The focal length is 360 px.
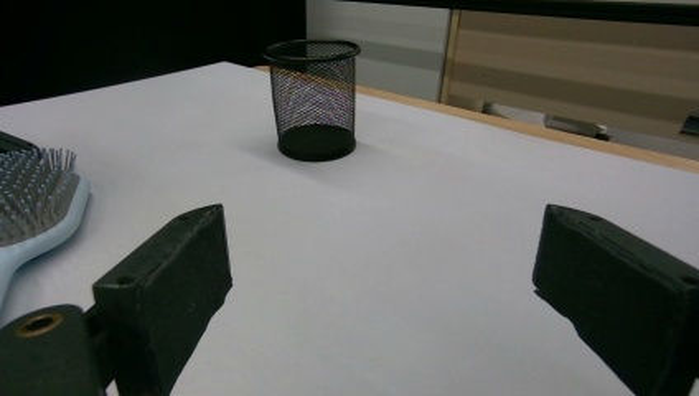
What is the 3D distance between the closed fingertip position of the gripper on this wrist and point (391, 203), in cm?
18.1

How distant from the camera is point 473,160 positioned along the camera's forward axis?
1.169 ft

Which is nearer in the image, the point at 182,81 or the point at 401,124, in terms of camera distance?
the point at 401,124

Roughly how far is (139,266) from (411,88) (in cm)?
162.9

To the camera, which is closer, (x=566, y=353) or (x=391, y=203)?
(x=566, y=353)

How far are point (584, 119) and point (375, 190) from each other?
1296 mm

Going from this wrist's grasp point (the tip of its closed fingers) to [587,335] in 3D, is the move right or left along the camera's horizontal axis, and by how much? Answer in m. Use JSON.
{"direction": "right", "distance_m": 0.045}

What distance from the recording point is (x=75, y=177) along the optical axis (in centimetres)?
27.9

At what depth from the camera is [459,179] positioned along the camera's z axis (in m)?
0.325

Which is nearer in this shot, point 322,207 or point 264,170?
point 322,207

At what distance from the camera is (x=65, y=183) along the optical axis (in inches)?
10.47

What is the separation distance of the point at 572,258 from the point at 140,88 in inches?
24.48

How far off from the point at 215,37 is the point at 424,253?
4.075 ft

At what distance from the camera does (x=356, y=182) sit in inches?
12.58

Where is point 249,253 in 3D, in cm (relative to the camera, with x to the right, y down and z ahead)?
(-6.6, 3.7, 23.9)

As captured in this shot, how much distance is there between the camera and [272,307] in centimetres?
20.1

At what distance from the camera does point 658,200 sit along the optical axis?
29.6cm

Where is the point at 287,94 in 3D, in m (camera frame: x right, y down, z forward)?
(-0.055, -0.092, 0.322)

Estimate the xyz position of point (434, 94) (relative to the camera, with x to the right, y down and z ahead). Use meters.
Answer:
(0.366, -0.439, 1.530)

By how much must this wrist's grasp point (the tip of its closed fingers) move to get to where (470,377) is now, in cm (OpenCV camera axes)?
(4.9, 7.8, 5.6)

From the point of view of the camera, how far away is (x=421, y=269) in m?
0.228

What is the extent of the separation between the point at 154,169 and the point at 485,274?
299mm

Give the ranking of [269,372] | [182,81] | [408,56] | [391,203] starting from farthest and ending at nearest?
[408,56] > [182,81] > [391,203] > [269,372]

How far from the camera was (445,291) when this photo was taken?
0.699 feet

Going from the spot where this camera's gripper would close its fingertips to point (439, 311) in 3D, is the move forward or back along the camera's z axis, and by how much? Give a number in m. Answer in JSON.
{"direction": "forward", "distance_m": 0.088}

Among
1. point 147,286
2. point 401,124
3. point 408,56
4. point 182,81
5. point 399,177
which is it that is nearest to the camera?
point 147,286

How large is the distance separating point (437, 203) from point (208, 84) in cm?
44.5
